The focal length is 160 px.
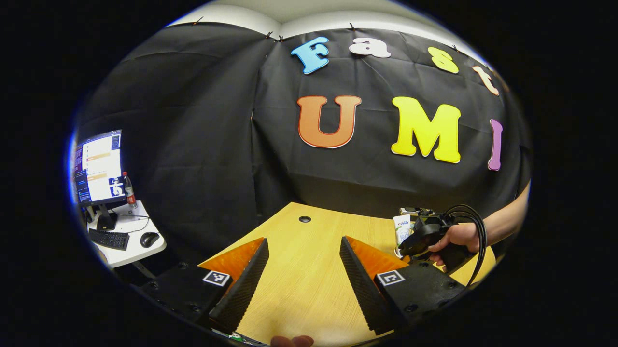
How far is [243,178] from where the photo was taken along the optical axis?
69.8 cm

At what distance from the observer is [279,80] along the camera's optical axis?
62.2 centimetres

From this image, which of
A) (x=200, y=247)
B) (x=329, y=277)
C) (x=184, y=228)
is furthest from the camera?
(x=200, y=247)

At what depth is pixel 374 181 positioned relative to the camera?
590 millimetres

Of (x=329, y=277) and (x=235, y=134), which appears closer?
(x=329, y=277)

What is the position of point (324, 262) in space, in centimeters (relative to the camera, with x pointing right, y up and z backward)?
(4.3, -26.3, -36.0)

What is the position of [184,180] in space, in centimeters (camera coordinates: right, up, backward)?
(-47.5, -1.2, -45.1)

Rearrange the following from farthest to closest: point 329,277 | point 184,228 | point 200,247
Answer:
1. point 200,247
2. point 184,228
3. point 329,277

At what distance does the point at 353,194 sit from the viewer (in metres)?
0.640

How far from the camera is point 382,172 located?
57.1 cm

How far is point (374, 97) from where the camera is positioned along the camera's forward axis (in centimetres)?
52.2

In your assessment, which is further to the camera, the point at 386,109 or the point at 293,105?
the point at 293,105

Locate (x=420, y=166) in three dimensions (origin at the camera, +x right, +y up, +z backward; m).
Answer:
(0.453, 0.052, -0.504)

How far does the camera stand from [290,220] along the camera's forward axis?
57.2cm

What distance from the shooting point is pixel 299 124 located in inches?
26.05

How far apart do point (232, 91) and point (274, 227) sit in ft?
2.252

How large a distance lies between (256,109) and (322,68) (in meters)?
0.406

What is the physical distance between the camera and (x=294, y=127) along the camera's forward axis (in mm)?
674

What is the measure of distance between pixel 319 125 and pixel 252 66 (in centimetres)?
53.4

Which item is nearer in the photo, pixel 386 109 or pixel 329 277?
pixel 329 277

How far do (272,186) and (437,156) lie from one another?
2.579 ft

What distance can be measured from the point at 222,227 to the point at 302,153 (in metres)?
0.551

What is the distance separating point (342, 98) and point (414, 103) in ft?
1.029
